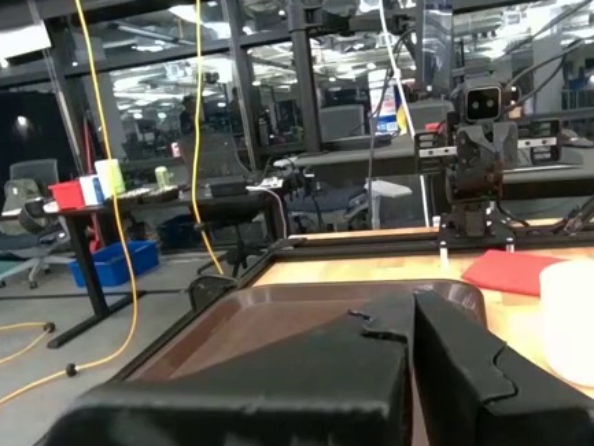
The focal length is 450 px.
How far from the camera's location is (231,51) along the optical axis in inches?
143.45

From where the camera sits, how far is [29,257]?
4.634 m

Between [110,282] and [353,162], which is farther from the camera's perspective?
[110,282]

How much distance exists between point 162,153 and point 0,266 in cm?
197.7

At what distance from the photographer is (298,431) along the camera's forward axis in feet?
0.116

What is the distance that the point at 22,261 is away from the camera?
4.591m

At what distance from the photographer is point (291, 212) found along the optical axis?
8.259 feet

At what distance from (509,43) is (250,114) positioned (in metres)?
2.132

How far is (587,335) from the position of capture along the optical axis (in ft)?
1.101

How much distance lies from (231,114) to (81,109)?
139.4 centimetres

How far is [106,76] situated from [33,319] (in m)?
2.175

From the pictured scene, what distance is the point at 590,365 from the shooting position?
34.7cm

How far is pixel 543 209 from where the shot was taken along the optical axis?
94.5cm

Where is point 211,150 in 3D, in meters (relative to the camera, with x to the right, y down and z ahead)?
(-0.620, -0.543, 3.453)

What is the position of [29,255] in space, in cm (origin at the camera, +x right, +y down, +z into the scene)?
(-255.3, 32.2, 463.2)

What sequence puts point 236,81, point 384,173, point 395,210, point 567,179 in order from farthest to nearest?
point 236,81 → point 395,210 → point 384,173 → point 567,179

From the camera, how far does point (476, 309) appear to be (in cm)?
49.6

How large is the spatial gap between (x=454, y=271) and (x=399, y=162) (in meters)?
0.468

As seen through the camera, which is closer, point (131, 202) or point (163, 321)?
point (131, 202)

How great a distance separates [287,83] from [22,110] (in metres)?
2.550

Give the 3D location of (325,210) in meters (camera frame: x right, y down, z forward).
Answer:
(0.193, -0.078, 2.845)

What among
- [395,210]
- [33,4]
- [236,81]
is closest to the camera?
[395,210]
